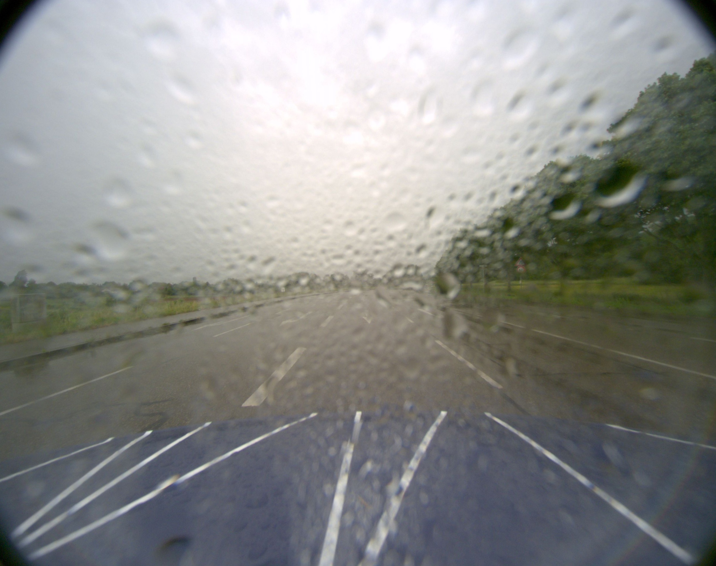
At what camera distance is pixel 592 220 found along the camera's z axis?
1546cm

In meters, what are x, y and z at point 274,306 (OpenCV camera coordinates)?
(-6.63, 1.65, 19.60)

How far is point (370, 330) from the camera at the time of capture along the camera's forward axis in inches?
352

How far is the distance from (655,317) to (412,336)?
33.9 feet

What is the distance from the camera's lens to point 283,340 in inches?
304

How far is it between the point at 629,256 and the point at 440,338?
331ft

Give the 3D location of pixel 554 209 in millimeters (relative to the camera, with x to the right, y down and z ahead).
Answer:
(15548, -6081, 20001)

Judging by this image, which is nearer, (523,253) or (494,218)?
(523,253)

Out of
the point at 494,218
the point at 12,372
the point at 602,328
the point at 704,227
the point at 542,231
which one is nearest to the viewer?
the point at 12,372

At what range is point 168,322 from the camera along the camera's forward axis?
38.7 feet

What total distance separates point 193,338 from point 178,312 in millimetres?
7235

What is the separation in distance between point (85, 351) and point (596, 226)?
28852 mm

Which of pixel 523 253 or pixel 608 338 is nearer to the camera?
pixel 608 338

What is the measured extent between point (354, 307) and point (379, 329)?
25.6ft

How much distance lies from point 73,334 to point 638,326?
19.9 metres

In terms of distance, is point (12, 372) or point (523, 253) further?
point (523, 253)

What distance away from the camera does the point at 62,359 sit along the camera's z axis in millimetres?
6699

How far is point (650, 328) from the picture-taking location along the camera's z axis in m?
8.34

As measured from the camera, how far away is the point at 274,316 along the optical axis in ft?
45.1

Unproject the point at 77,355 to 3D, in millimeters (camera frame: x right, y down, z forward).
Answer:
(-7923, 1949, 7068)

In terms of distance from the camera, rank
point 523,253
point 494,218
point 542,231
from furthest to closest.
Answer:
point 494,218
point 523,253
point 542,231

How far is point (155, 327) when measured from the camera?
1053 centimetres

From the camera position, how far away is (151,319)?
40.3ft
